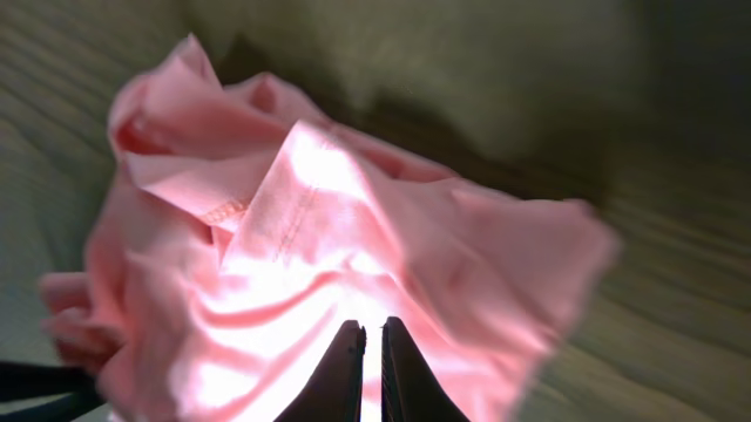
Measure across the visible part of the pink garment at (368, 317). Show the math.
Real size ≈ 19.8 cm
Opposite edges: (105, 206), (525, 384)
Size in pixels = √((525 − 105)² + (384 − 206)²) = 456 px
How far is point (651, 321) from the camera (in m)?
0.154
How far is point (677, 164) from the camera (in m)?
0.150
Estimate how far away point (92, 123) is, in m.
0.203
